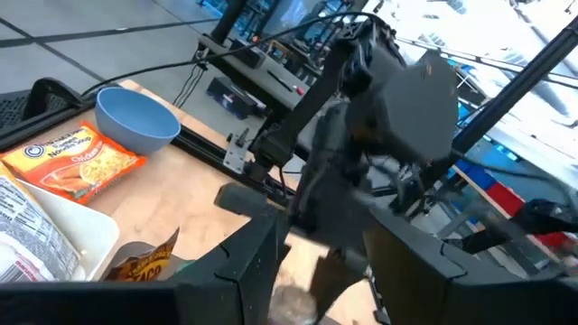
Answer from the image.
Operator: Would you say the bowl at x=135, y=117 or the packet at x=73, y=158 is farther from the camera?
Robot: the bowl
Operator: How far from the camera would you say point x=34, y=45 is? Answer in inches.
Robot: 81.6 inches
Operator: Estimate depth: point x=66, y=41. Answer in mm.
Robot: 2349 millimetres
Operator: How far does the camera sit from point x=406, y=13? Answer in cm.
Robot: 446.0 centimetres
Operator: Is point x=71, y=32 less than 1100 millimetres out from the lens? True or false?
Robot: false
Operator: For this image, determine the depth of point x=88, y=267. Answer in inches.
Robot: 12.8 inches
